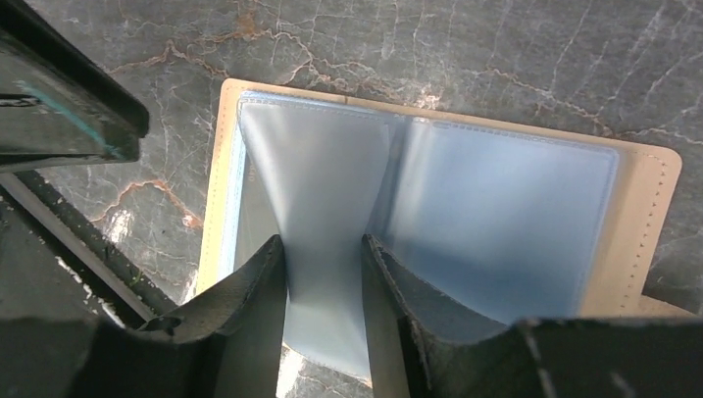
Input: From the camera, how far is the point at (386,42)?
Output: 0.150 m
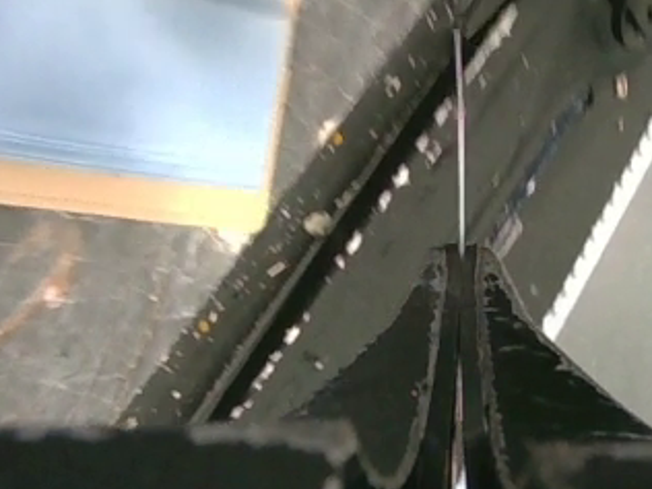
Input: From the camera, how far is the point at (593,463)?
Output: 0.033 m
